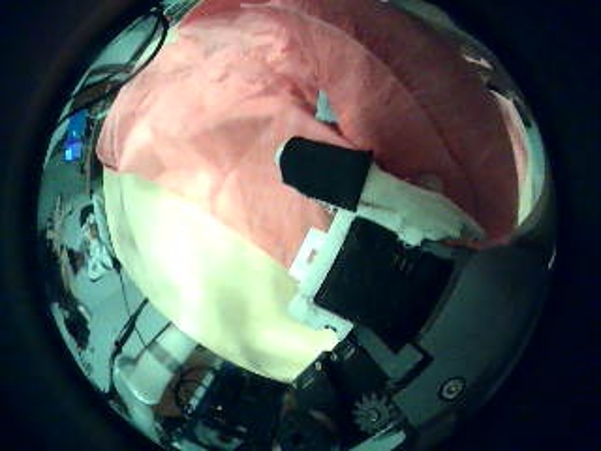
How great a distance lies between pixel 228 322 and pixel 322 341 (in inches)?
4.53

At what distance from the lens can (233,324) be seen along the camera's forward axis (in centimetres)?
14.1

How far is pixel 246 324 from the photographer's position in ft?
0.439

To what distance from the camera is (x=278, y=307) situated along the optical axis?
0.112m

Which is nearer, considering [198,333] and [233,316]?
[233,316]

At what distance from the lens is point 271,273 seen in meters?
0.102

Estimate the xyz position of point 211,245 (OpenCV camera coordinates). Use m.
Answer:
(-0.072, 0.020, 0.108)

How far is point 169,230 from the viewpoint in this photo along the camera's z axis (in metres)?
0.118

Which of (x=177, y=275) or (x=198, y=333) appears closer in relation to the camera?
(x=177, y=275)

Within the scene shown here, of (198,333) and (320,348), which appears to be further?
(198,333)

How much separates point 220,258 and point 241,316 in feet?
0.249

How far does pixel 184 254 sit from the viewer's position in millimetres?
123

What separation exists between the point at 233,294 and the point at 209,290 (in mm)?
36

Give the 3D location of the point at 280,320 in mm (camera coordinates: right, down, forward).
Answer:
(-14, 94, 118)

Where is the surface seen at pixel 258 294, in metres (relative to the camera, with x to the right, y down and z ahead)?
(-0.033, 0.063, 0.113)

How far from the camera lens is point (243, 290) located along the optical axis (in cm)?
11.5

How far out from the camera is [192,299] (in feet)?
0.490

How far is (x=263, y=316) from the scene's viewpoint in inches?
4.78

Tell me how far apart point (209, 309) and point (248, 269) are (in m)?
0.110

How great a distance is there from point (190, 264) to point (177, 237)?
1.21 inches
